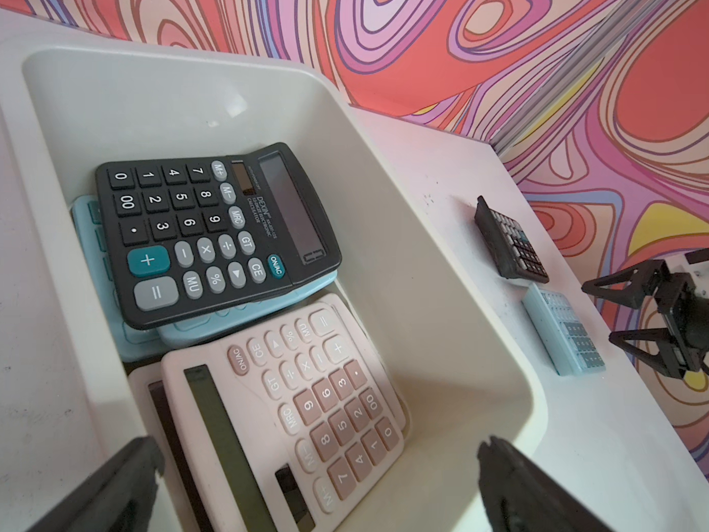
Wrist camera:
If a gradient fades the image to black at its top edge, which of the light blue calculator at (138,343) or the black calculator at (220,236) would be dimmed more?
=> the black calculator
If someone said the light blue calculator at (138,343) is to the right of the white calculator at (288,415) in this photo, would they be right?
=> no
A person faces the camera. To push the white calculator at (288,415) toward the light blue calculator at (138,343), which way should they slide it, their left or right?
=> right
If you crop this photo from the bottom edge upward, is the white calculator at (288,415) the last of the two to be cut away, compared with the black calculator at (220,236)?
=> no
